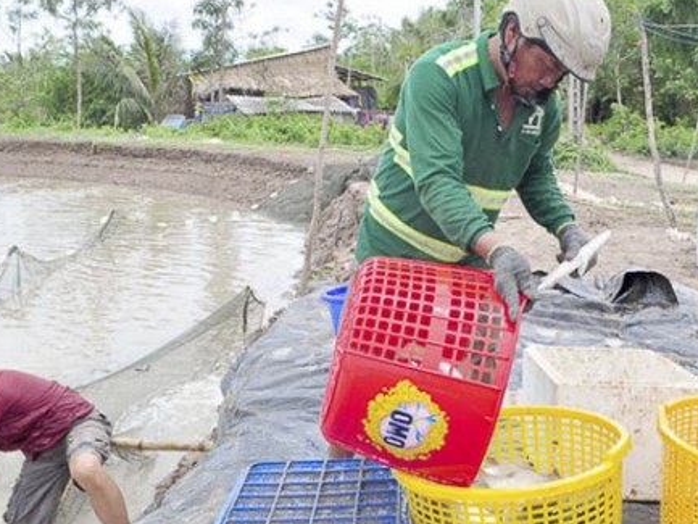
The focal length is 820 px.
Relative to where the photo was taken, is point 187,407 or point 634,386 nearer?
point 634,386

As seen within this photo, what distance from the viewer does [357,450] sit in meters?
1.77

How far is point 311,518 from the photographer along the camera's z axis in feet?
5.97

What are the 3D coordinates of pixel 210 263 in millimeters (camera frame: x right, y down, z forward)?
(-1853, 22, 11089)

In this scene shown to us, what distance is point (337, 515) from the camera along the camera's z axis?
186cm

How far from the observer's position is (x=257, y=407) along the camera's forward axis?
366 centimetres

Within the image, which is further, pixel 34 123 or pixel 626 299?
pixel 34 123

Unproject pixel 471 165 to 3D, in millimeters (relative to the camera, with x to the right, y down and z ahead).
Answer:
(313, -247, 2087)

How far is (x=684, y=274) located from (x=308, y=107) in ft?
79.0

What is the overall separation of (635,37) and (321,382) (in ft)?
77.2

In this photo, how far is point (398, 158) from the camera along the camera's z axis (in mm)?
2132

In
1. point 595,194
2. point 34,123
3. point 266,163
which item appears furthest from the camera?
point 34,123

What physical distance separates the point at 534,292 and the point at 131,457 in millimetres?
2956

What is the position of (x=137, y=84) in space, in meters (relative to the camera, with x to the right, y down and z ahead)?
(-6.98, -5.87, 27.59)

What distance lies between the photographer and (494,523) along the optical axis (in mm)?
1665

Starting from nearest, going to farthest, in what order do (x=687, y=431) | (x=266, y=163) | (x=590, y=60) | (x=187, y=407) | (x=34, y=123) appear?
1. (x=590, y=60)
2. (x=687, y=431)
3. (x=187, y=407)
4. (x=266, y=163)
5. (x=34, y=123)

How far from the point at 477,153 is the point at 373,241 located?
382 mm

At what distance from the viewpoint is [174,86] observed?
2847 centimetres

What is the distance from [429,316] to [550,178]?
2.83 ft

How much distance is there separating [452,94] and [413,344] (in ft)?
2.06

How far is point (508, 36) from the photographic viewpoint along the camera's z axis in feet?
6.18

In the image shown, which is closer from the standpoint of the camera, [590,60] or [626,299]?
[590,60]

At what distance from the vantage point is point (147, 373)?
5.35m
